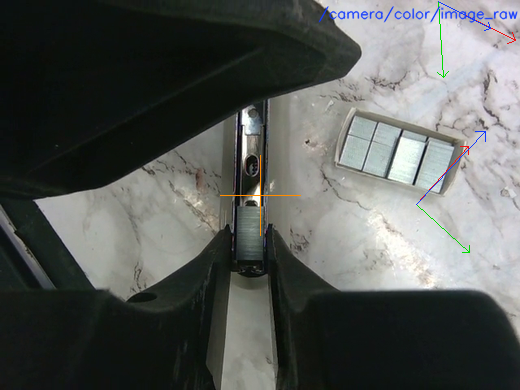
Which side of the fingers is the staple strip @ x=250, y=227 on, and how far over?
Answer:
1 millimetre to the right
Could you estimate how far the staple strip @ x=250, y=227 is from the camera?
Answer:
139 millimetres
